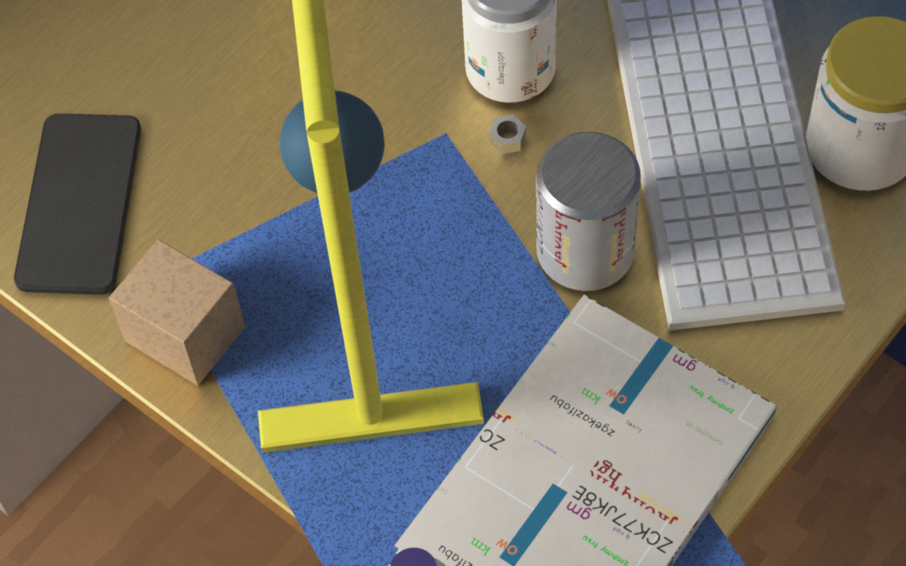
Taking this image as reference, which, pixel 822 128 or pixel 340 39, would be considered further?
pixel 340 39

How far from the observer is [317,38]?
115.2 cm

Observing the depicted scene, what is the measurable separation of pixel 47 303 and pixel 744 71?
566mm

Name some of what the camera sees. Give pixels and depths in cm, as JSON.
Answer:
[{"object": "phone", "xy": [78, 204], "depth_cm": 154.8}, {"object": "box", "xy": [178, 312], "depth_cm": 142.8}]

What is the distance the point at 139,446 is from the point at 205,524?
4.94 inches

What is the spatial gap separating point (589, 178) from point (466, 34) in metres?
0.191

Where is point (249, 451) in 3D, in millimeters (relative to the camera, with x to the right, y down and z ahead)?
(-146, 121, 1448)

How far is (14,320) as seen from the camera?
1996 millimetres

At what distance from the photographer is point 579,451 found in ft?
4.660

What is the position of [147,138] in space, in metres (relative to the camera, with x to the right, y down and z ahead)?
(-0.241, -0.114, 1.587)

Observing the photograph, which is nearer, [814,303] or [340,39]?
[814,303]

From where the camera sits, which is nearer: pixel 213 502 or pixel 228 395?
pixel 228 395

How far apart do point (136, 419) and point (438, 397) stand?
35.10 inches

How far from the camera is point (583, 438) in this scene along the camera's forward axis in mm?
1425

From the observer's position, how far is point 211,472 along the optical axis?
7.322 feet

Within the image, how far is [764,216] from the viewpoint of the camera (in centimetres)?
151.3

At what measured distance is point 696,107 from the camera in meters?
1.561

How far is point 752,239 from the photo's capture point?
150.0cm
